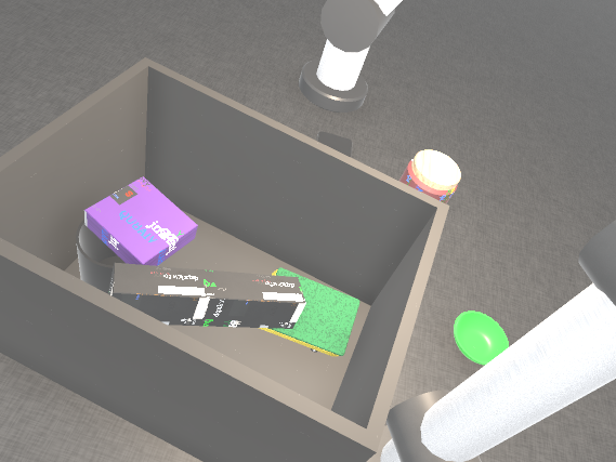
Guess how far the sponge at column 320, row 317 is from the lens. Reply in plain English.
Its depth is about 62.5 centimetres.

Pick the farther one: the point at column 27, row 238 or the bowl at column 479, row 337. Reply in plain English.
The bowl at column 479, row 337, I'd say.

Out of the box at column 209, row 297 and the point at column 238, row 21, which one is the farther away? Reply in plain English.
That would be the point at column 238, row 21.

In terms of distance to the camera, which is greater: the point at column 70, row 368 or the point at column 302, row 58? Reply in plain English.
My answer is the point at column 302, row 58.

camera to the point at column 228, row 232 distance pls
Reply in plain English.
Somewhere near 74.2 centimetres.

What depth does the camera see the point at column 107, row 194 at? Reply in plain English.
The point at column 107, row 194 sits about 65.2 centimetres away.

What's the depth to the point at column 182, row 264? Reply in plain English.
Looks like 69.2 centimetres.

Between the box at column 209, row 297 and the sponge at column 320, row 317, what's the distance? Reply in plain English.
Close to 16.3 centimetres.

